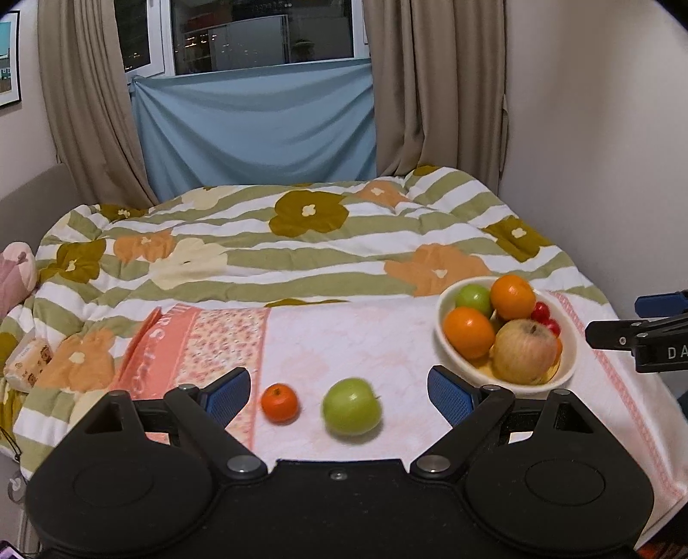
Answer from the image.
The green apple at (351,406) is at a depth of 27.0 cm.
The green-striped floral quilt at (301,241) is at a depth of 92.4 cm.
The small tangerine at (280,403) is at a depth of 29.6 cm.
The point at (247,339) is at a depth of 39.9 cm.
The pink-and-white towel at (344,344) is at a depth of 38.6 cm.
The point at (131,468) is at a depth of 5.1 cm.
